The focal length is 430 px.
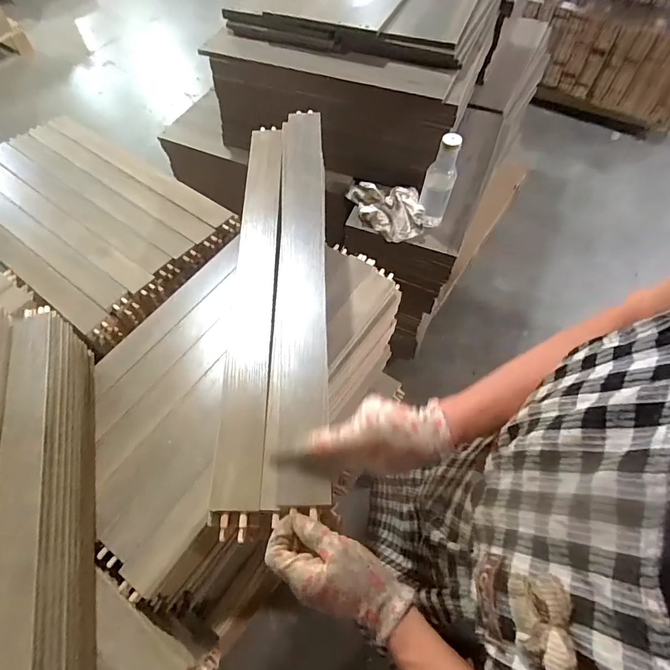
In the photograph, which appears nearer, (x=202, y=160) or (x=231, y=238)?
(x=231, y=238)

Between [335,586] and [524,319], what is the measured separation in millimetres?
1499

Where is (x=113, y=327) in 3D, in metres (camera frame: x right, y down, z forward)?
(-0.424, -0.014, 0.784)

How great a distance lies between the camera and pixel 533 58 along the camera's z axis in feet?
4.649

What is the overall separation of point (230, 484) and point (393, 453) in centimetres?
18.3

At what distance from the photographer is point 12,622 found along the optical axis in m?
0.410

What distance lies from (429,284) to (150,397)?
0.699 m

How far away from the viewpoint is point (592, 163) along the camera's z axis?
189.9cm

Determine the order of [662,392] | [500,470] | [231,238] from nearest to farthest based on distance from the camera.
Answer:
[662,392]
[500,470]
[231,238]

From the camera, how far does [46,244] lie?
2.765 ft

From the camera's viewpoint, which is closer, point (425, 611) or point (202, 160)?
point (425, 611)

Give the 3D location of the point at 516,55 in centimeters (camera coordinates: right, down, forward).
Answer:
(54.1, -84.6, 140.3)

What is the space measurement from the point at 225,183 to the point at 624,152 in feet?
5.561

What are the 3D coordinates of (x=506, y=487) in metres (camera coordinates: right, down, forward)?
(0.113, 0.103, 0.292)

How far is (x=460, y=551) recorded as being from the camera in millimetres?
383

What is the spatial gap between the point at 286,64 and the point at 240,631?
4.391ft

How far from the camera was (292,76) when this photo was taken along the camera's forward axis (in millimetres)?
957

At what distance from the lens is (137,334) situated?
743mm

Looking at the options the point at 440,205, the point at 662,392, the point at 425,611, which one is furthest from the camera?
the point at 440,205

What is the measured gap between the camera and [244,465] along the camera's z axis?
47.4 cm

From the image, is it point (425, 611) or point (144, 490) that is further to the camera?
point (144, 490)

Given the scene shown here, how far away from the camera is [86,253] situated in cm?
83.5

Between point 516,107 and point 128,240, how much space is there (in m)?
1.127
